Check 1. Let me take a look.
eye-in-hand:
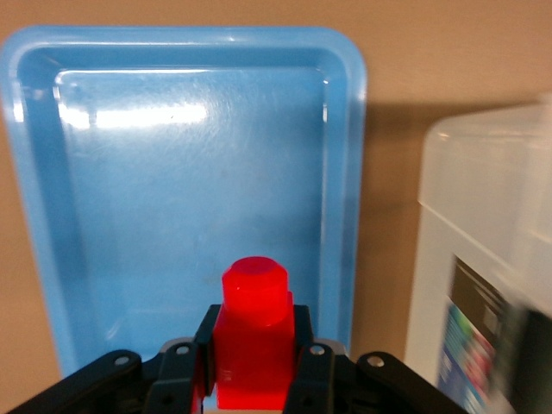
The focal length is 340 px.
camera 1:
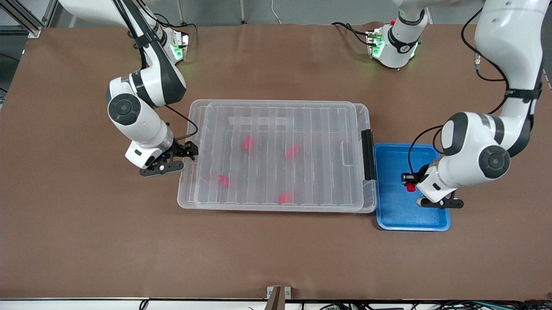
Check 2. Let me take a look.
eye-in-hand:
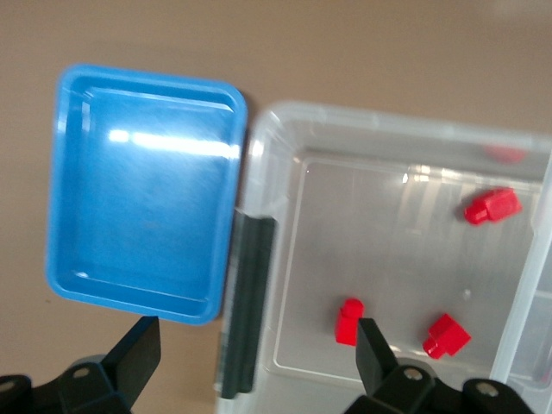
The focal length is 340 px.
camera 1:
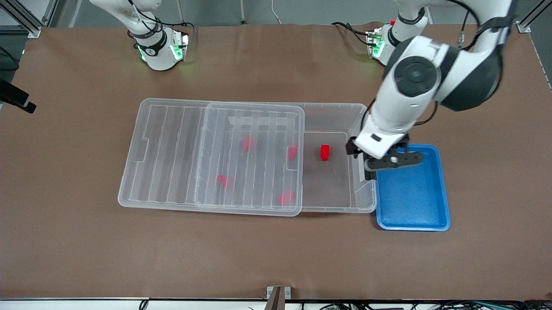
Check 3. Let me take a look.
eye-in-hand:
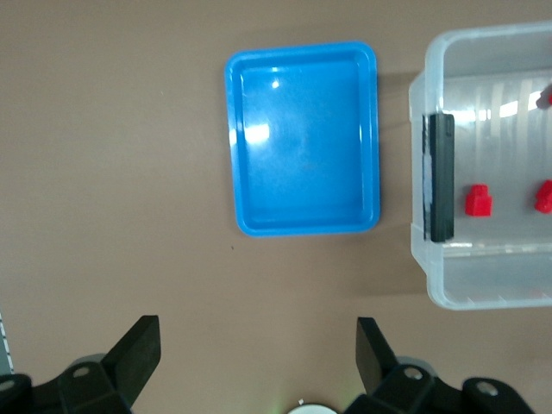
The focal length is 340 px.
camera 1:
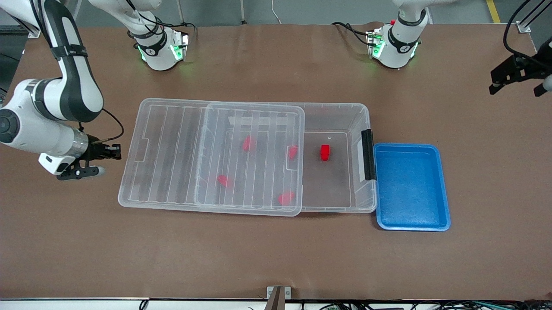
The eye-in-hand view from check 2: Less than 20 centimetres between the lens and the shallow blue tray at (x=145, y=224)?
no

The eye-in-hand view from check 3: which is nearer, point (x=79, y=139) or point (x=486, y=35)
That's point (x=486, y=35).

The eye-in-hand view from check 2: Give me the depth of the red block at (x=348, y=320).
Close to 43.7 centimetres.

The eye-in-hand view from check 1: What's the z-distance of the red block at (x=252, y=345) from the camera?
About 12.5 centimetres.

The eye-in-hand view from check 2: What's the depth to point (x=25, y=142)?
Roughly 49.1 centimetres.

